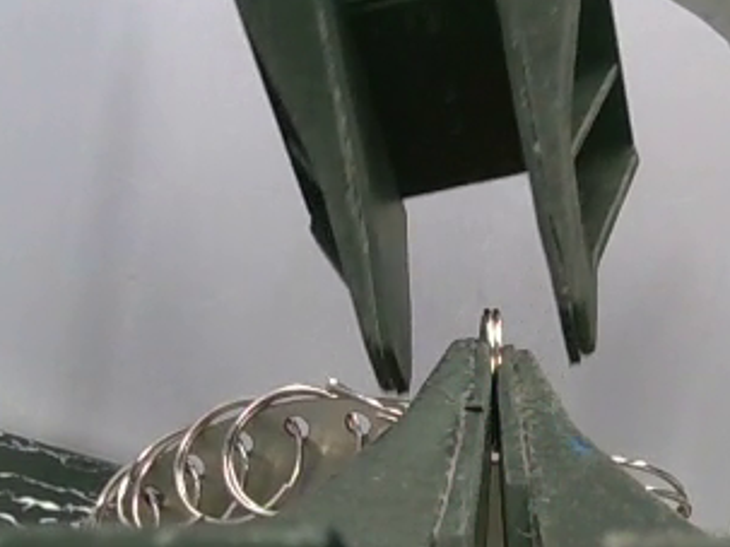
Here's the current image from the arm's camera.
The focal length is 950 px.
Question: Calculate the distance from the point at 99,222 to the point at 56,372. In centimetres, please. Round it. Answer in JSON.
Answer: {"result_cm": 14}

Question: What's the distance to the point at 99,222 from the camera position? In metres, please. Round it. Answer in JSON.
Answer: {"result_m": 0.81}

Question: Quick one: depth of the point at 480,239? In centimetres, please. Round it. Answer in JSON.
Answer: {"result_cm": 75}

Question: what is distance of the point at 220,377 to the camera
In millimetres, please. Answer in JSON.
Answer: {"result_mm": 824}

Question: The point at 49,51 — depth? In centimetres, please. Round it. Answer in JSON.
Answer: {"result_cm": 78}

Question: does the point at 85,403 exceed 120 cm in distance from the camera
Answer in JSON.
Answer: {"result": false}

